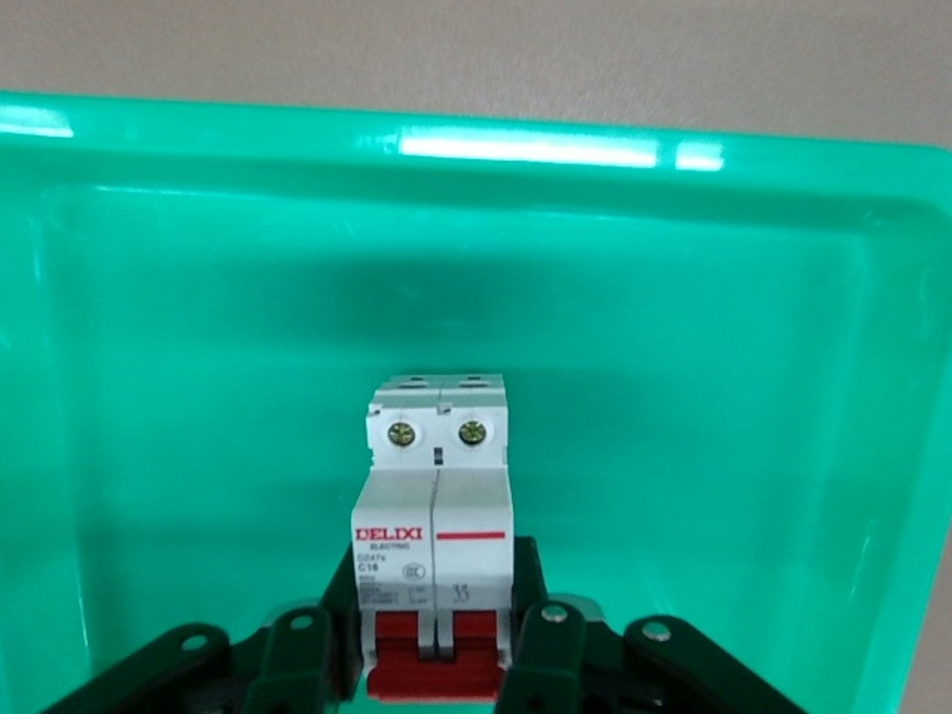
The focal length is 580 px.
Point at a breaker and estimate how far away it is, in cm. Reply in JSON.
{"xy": [432, 519], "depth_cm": 12.6}
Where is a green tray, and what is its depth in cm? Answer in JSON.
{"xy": [711, 313], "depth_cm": 19.7}
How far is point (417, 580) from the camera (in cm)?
12.8
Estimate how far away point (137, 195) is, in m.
0.193
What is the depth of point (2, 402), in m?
0.196
